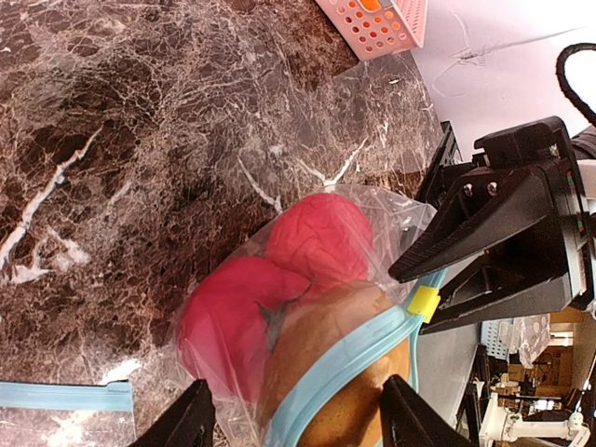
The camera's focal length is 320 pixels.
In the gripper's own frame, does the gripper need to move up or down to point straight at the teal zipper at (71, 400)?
down
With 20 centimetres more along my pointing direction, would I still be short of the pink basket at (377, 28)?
yes
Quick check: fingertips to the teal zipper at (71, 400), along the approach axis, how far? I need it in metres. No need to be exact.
0.01 metres
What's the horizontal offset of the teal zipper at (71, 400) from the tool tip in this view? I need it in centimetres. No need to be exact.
left: 12 centimetres
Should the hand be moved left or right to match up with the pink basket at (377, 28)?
right
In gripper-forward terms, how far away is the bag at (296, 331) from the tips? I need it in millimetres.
22 millimetres
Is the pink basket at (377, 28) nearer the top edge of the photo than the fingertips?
yes
